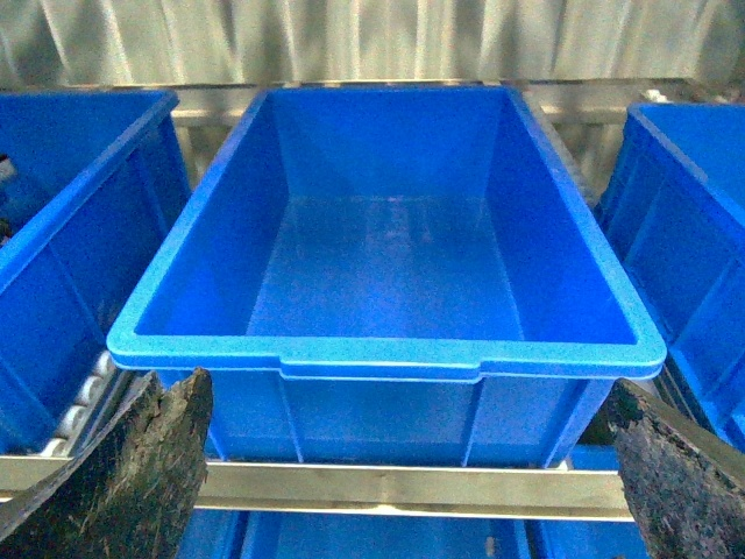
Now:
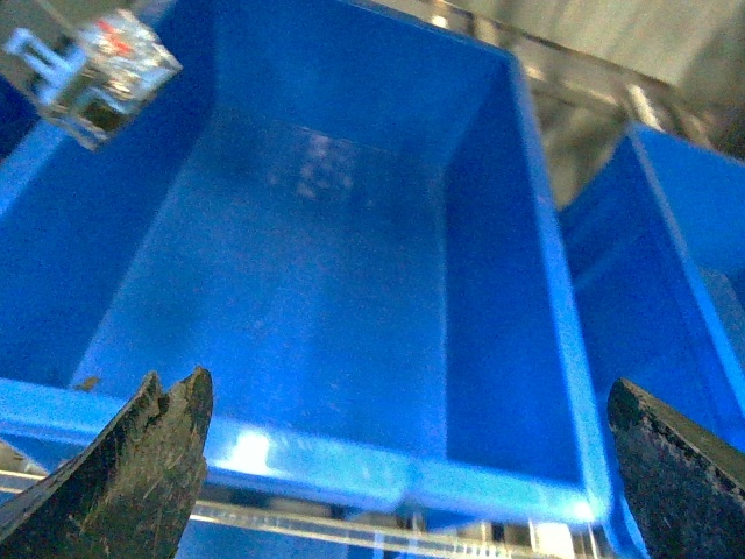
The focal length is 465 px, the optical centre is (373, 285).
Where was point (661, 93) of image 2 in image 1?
[679, 87]
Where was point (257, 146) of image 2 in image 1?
[328, 217]
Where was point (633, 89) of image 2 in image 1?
[649, 92]
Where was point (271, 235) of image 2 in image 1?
[353, 275]
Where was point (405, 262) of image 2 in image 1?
[469, 271]
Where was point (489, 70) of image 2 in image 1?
[495, 104]
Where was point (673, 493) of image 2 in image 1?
on the gripper
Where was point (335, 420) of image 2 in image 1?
hidden
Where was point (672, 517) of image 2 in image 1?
on the gripper
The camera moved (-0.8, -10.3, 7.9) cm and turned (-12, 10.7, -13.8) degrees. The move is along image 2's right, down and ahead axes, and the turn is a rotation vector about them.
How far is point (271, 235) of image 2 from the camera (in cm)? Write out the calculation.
In image 1: (353, 275)
Lens distortion: small
With the camera's turn undone = (353, 275) rotated by (12, -10.7, 13.8) degrees = (278, 159)
Parallax in y = 159 - 235 = -76 px
Pixels from centre = 159 - 285 = -126 px
Depth = (focal length * move down - pixels from centre * move ahead) / parallax = (465 * (-10.3) - (-126) * 7.9) / (-76) = (-4789.5 - (-995.4)) / (-76) = -3794.1 / (-76) = 49.9 cm
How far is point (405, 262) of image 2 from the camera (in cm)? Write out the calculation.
In image 1: (469, 271)
Lens distortion: small
With the camera's turn undone = (469, 271) rotated by (12, -10.7, 13.8) degrees = (395, 187)
Parallax in y = 187 - 262 = -75 px
Pixels from centre = 187 - 285 = -98 px
Depth = (focal length * move down - pixels from centre * move ahead) / parallax = (465 * (-10.3) - (-98) * 7.9) / (-75) = (-4789.5 - (-774.2)) / (-75) = -4015.3 / (-75) = 53.5 cm
